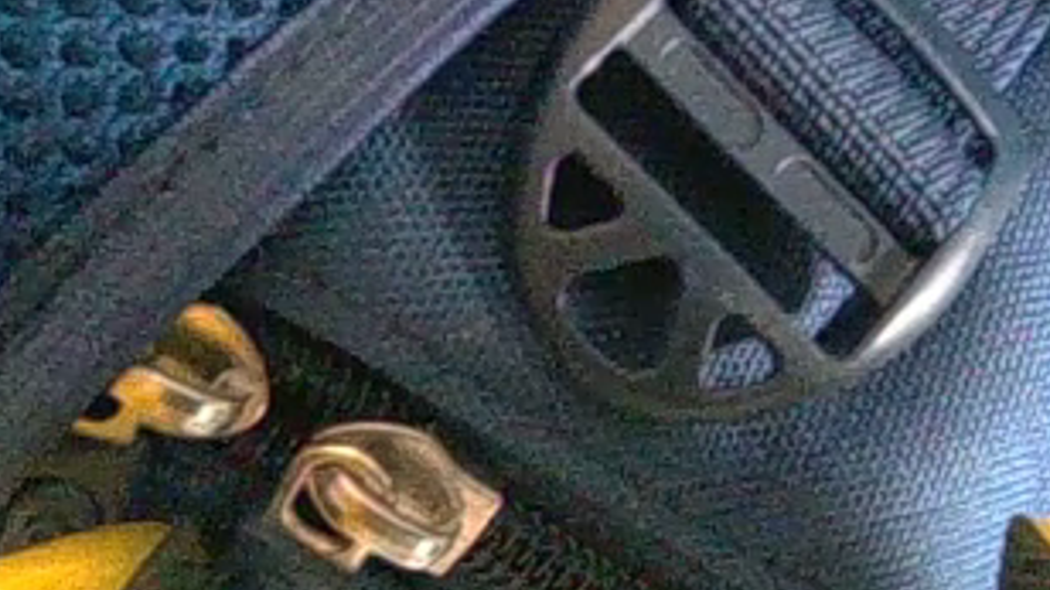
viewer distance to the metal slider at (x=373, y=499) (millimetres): 91
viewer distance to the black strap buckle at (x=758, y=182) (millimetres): 92
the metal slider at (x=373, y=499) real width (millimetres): 14
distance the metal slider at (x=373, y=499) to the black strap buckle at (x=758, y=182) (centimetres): 3.4
